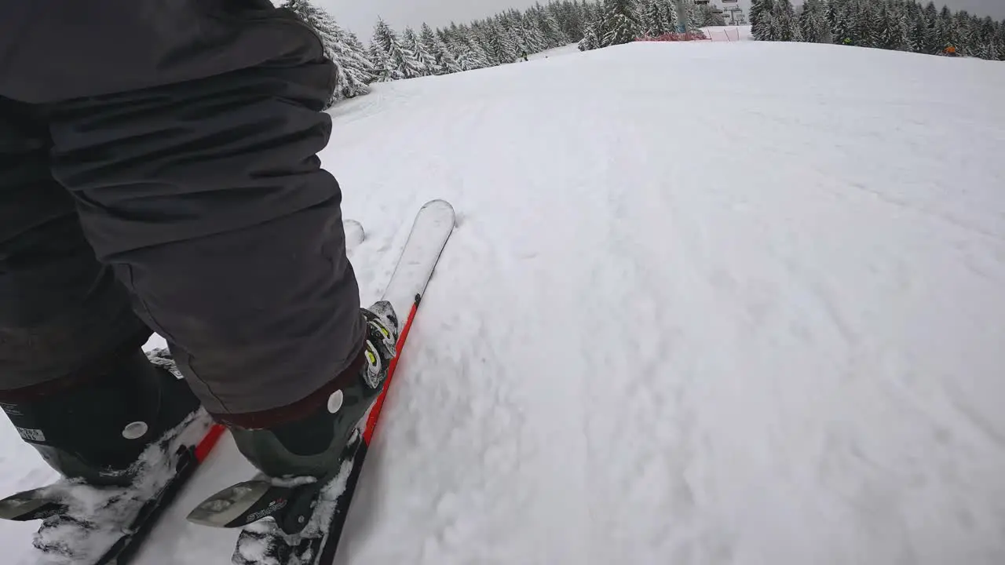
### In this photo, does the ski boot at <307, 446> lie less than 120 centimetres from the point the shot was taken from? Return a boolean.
true

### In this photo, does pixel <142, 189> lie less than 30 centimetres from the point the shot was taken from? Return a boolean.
false

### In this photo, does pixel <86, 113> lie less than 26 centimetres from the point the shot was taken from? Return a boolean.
false

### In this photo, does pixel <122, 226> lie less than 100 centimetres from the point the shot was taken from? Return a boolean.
true

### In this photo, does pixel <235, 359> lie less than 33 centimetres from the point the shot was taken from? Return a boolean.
false

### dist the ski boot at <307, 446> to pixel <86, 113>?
358 millimetres

